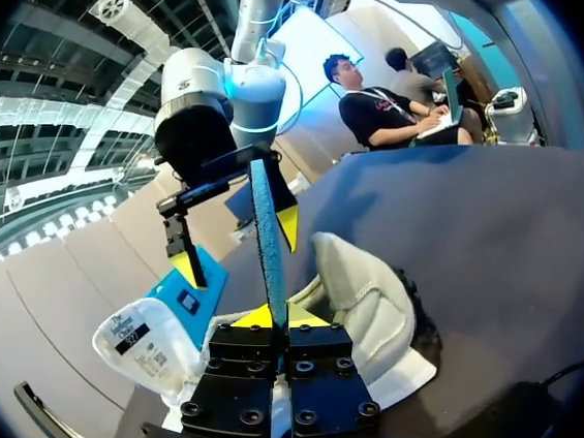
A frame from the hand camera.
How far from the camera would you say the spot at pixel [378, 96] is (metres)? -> 1.171 m
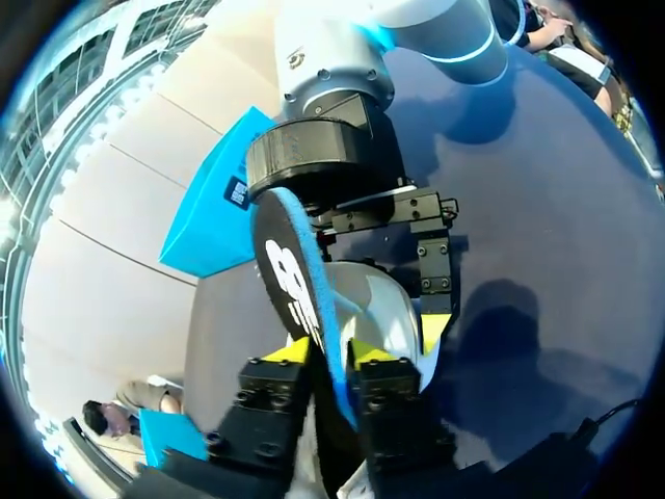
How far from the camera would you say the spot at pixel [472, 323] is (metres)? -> 0.143 m
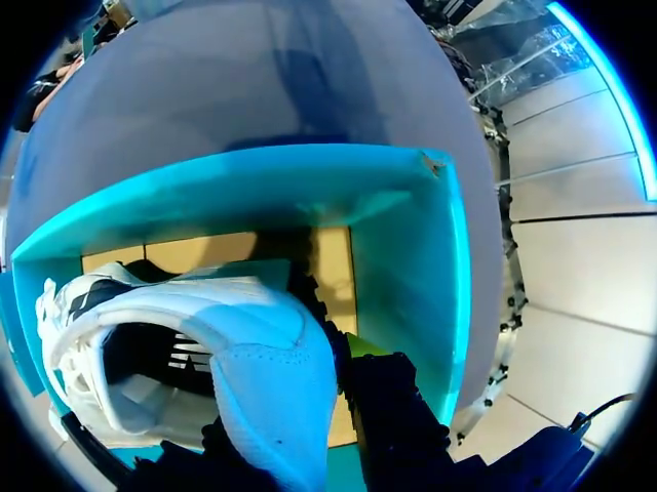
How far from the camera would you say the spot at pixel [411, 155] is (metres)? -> 0.063 m
